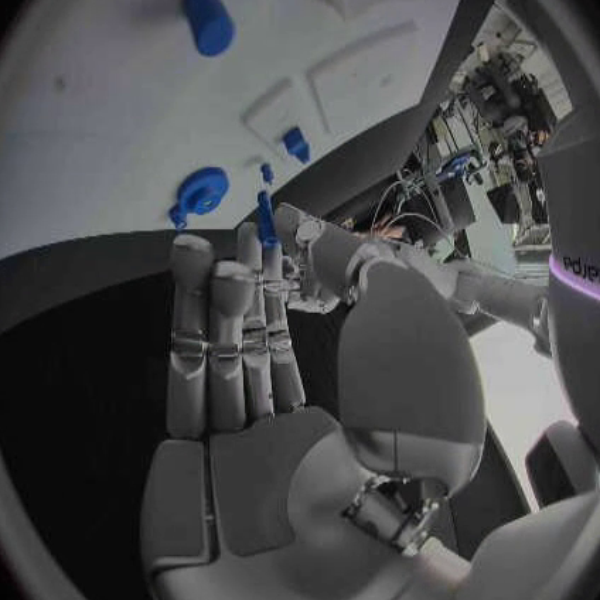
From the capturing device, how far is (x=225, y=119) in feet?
0.420

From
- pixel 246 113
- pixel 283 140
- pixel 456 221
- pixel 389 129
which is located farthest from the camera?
pixel 456 221

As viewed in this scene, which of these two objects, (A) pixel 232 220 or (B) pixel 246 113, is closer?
(B) pixel 246 113

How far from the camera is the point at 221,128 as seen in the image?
0.438 feet

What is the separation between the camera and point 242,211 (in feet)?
1.057

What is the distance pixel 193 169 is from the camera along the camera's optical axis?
158mm

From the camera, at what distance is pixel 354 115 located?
7.87 inches

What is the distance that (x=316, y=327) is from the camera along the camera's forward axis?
186.8 cm

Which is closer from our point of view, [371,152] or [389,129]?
[389,129]

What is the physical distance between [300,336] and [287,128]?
1.434 metres

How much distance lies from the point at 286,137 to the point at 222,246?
1.027ft

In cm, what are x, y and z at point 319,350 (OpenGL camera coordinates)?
(17.5, -37.1, -171.9)

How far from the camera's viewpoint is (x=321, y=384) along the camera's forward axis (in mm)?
1532

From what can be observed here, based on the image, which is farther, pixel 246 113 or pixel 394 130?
pixel 394 130

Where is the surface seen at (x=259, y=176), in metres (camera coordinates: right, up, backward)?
(-0.058, 0.140, -0.244)

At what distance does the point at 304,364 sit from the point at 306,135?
53.34 inches

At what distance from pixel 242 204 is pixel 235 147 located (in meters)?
0.131

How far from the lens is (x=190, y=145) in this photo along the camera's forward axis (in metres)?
0.130

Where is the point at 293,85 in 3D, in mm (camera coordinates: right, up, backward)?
(-7, 152, -127)

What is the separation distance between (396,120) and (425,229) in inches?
43.30

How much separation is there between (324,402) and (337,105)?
60.47 inches

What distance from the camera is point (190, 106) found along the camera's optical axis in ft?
0.319

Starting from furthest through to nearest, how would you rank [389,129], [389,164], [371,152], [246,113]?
[389,164]
[371,152]
[389,129]
[246,113]
